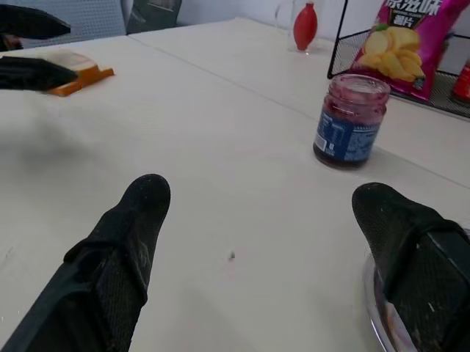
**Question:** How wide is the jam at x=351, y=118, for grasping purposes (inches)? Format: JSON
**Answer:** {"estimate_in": 2.2}

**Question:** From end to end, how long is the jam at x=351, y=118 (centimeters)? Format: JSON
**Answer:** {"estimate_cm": 8.9}

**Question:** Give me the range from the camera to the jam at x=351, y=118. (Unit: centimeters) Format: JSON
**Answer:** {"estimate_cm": 25.9}

